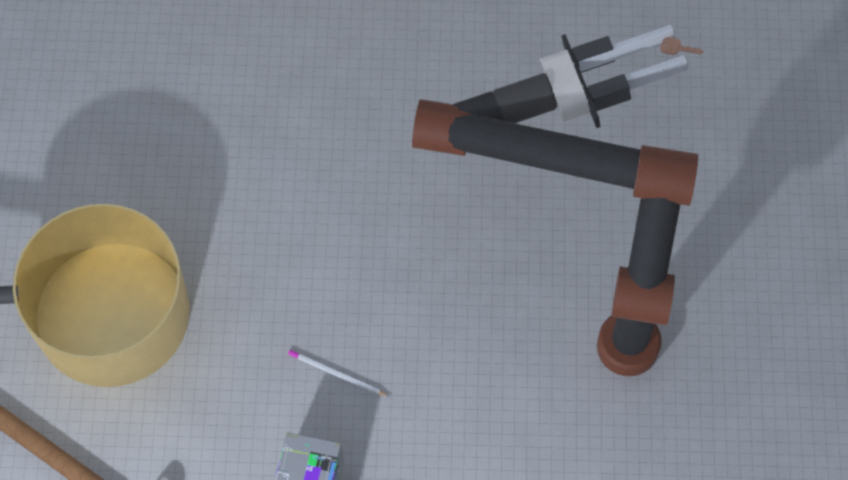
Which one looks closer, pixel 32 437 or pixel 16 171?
pixel 32 437

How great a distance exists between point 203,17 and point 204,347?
1.557 ft

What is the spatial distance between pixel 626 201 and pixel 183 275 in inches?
22.68

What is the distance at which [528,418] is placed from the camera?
217.1 centimetres

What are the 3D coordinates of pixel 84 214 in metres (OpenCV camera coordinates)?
(-0.417, -0.031, 2.174)

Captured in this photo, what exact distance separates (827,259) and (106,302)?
915 mm

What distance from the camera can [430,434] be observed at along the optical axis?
7.099 ft

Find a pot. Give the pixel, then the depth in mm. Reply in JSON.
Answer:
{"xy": [101, 294], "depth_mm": 2234}

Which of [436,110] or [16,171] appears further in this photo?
[16,171]

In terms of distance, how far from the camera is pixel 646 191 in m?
1.968

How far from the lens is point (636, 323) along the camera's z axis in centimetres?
206.5

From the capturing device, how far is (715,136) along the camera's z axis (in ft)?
7.620

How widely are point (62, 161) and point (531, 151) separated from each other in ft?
2.149

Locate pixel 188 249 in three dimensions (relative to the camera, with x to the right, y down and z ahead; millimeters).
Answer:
(-301, 12, 2262)

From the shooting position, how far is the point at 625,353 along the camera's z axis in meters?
2.163

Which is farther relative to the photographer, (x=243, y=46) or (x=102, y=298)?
(x=243, y=46)

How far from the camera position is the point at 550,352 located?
2.205 meters

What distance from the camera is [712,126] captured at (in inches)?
91.67
